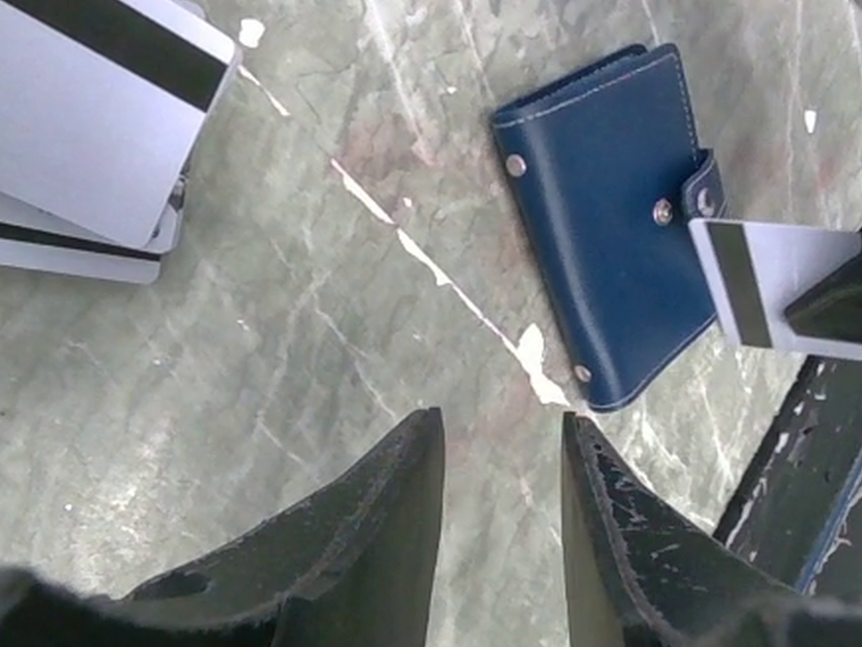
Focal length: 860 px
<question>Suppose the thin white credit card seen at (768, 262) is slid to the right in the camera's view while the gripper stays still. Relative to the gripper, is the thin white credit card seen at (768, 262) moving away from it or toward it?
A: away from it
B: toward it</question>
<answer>A</answer>
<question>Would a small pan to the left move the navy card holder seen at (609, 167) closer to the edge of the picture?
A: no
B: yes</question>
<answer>B</answer>
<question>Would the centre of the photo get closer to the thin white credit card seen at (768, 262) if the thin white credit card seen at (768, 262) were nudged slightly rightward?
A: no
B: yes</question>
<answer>A</answer>
